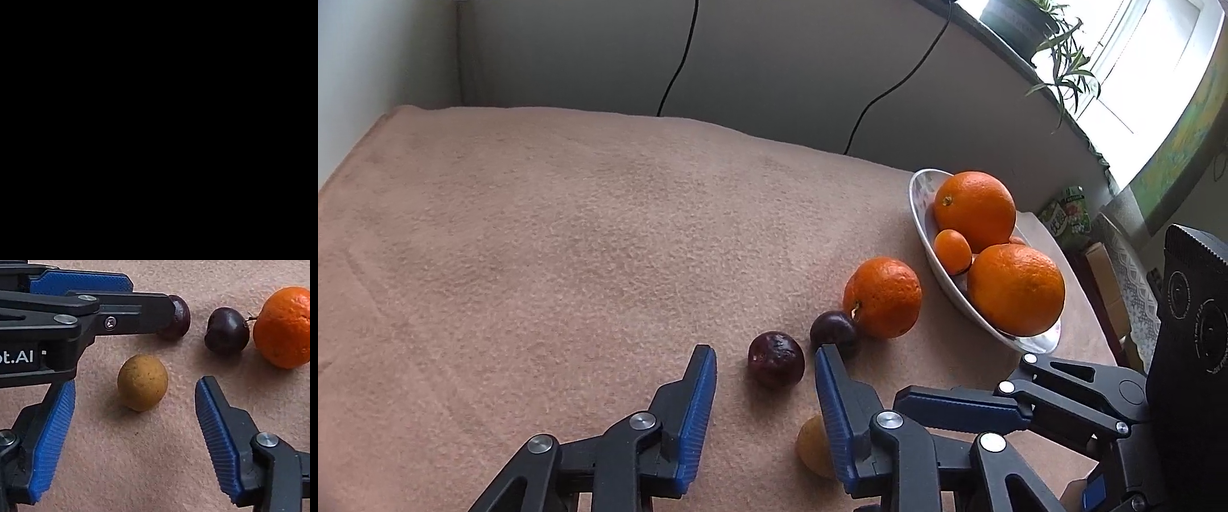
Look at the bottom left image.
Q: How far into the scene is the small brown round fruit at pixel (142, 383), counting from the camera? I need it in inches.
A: Roughly 5.5 in.
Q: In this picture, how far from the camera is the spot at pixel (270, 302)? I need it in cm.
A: Roughly 13.2 cm.
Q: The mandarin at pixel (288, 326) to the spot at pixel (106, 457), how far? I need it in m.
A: Roughly 0.105 m.
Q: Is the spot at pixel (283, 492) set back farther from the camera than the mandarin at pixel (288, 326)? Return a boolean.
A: False
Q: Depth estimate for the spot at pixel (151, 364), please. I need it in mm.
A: Roughly 143 mm.
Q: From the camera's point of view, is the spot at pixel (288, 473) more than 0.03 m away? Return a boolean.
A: True
